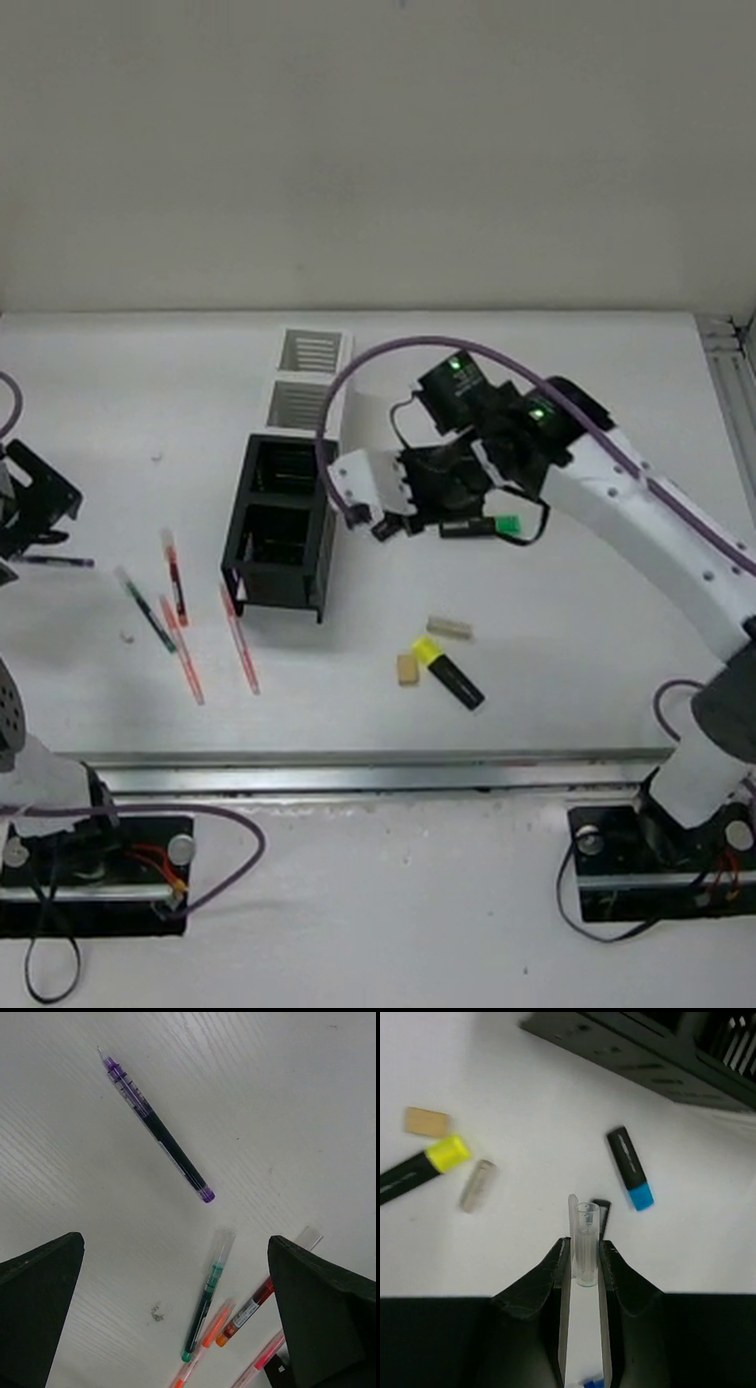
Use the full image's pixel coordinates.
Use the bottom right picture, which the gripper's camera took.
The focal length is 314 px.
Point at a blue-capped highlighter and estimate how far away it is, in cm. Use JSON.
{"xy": [631, 1168], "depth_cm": 36.1}
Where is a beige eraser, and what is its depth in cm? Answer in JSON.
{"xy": [427, 1121], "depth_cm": 27.9}
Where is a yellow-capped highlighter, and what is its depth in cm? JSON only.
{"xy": [408, 1175], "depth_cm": 28.7}
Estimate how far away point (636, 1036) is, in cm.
19.7
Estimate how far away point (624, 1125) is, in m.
0.354
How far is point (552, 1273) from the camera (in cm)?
9.7
